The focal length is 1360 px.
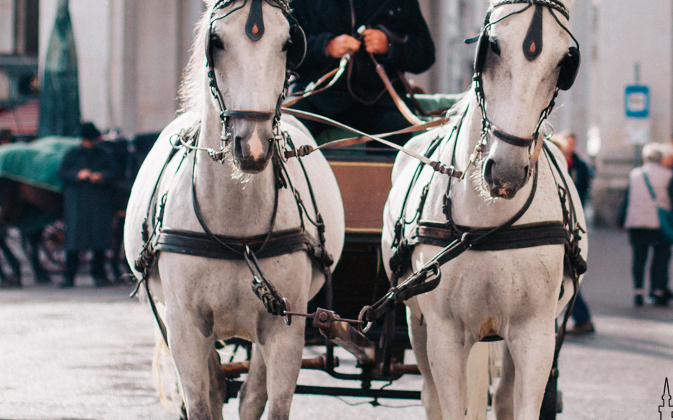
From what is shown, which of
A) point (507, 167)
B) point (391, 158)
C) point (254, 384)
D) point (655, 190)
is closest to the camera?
point (507, 167)

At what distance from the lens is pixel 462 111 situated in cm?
560

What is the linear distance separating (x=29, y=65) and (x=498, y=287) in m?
34.2

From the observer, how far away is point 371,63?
734 centimetres

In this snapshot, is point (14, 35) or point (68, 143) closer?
point (68, 143)

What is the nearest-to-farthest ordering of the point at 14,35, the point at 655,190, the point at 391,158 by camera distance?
the point at 391,158, the point at 655,190, the point at 14,35

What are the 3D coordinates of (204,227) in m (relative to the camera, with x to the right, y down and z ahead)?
(-0.52, 0.07, 5.31)

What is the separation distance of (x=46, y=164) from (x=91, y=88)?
23.8 feet

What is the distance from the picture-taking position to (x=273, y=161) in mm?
5382

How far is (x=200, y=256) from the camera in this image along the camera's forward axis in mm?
5304

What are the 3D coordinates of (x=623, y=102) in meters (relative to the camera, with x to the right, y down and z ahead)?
(5.58, -2.09, 27.08)

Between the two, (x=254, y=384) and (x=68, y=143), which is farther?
(x=68, y=143)

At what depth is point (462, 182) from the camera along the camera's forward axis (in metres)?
5.24

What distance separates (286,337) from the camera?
5.43m

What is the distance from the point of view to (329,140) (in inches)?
293

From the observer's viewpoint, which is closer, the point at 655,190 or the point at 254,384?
the point at 254,384

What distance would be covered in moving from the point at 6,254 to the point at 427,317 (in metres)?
15.7

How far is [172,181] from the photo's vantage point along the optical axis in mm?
5571

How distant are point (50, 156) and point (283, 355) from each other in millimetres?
15725

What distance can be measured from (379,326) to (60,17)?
21264 mm

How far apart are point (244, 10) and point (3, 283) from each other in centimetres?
1575

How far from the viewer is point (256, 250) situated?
534 centimetres

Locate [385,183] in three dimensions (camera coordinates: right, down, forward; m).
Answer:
(0.26, -0.14, 7.28)
